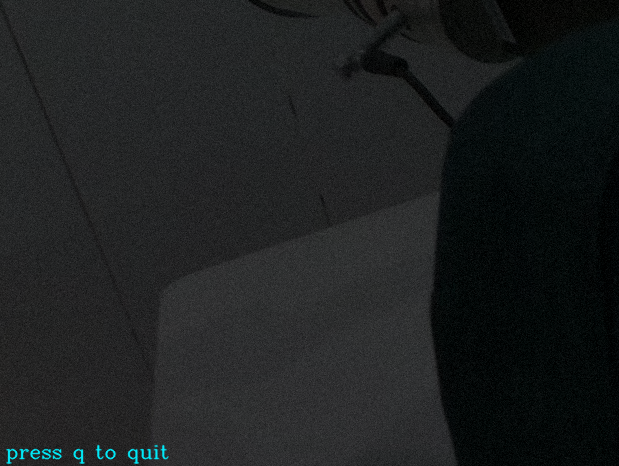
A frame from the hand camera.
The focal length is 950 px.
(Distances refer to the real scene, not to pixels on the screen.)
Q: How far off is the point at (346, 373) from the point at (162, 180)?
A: 1.12m
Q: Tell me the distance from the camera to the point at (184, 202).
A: 1.62m
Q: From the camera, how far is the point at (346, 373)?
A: 0.54m
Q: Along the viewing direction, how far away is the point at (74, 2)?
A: 1.48m
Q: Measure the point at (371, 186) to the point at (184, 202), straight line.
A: 0.32m
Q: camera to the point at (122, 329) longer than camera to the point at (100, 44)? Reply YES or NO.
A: YES
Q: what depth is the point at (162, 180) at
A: 1.61m
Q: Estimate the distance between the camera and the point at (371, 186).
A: 1.59m
